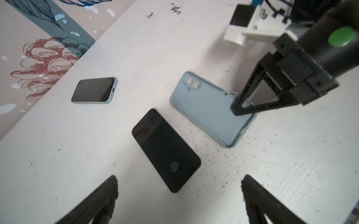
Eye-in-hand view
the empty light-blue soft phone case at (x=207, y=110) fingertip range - 157 millimetres.
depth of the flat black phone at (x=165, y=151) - 235 millimetres.
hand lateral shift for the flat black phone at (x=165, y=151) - Left: 23 millimetres.
